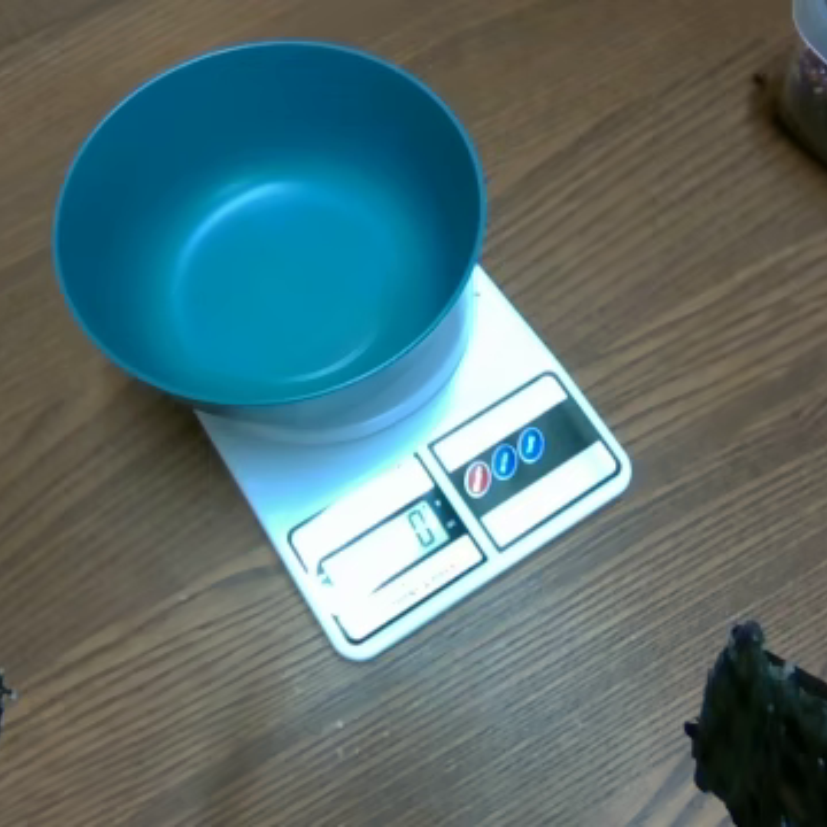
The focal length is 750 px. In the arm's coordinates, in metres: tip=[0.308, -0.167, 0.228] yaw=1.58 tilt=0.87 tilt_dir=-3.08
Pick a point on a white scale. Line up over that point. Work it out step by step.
White scale: at (407, 508)
Going straight down, the gripper lands at: (391, 724)
Offset right in the picture ≈ 0.008 m
Offset up in the picture ≈ 0.087 m
Picture right, in the arm's axes = (cos(yaw), sin(yaw)) = (cos(1.58), sin(1.58)) = (-0.009, 1.000)
Picture up, in the arm's axes = (-sin(yaw), cos(yaw)) = (-1.000, -0.009)
Move = offset right * picture right + offset up * picture up = 0.008 * (-0.009, 1.000) + 0.087 * (-1.000, -0.009) = (-0.087, 0.007) m
New position = tip + move = (0.308, -0.167) + (-0.087, 0.007) = (0.221, -0.160) m
Distance to move = sqrt((-0.087)^2 + 0.007^2) = 0.087 m
Lined up already (within 0.02 m)? 0.087 >= 0.02, so no
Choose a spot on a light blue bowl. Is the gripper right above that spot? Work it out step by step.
Light blue bowl: at (269, 226)
Going straight down, the gripper lands at: (391, 724)
Offset right in the picture ≈ -0.055 m
Offset up in the picture ≈ 0.219 m
Picture right, in the arm's axes = (cos(yaw), sin(yaw)) = (cos(1.58), sin(1.58)) = (-0.009, 1.000)
Picture up, in the arm's axes = (-sin(yaw), cos(yaw)) = (-1.000, -0.009)
Move = offset right * picture right + offset up * picture up = -0.055 * (-0.009, 1.000) + 0.219 * (-1.000, -0.009) = (-0.219, -0.057) m
New position = tip + move = (0.308, -0.167) + (-0.219, -0.057) = (0.089, -0.224) m
Distance to move = sqrt((-0.219)^2 + (-0.057)^2) = 0.226 m
Lined up (within 0.02 m)? 0.226 >= 0.02, so no
